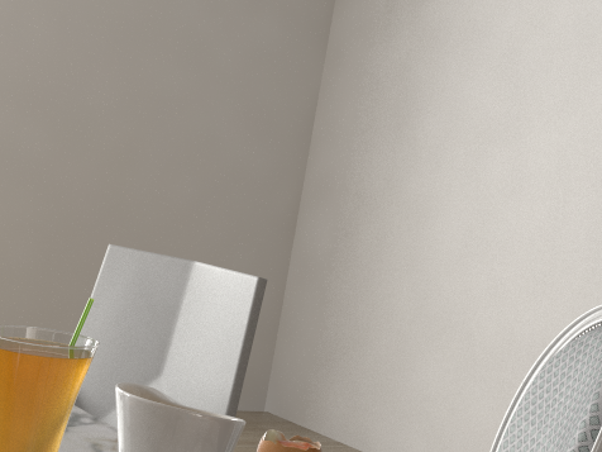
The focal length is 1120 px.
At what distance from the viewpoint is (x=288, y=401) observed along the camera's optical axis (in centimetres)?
469

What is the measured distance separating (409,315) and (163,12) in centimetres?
149

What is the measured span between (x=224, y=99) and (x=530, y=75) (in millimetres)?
1304

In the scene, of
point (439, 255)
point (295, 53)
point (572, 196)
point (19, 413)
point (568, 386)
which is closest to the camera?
point (19, 413)

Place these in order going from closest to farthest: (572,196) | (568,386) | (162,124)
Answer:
(568,386)
(572,196)
(162,124)

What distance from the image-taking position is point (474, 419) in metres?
3.85

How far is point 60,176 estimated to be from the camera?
4.15 metres

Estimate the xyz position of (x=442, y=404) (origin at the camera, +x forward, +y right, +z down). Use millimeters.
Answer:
(3982, 499, 628)

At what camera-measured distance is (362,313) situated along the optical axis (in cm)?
439

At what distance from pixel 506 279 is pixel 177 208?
4.51 ft

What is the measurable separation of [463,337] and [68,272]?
1.47 meters

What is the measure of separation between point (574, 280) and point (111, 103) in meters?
1.84

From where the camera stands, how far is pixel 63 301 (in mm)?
4222

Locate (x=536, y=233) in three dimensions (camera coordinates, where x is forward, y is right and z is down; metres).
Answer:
(3.72, 0.79, 0.03)

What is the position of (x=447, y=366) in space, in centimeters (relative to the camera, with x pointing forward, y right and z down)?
(399, 52, 50)

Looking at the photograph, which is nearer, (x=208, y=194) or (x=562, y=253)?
(x=562, y=253)

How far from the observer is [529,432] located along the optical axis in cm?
130

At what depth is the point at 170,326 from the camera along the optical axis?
6.25ft

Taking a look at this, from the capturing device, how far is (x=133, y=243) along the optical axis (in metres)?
4.36

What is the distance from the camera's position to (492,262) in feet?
12.7

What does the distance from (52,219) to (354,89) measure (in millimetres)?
1326

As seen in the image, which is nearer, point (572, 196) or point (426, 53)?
point (572, 196)
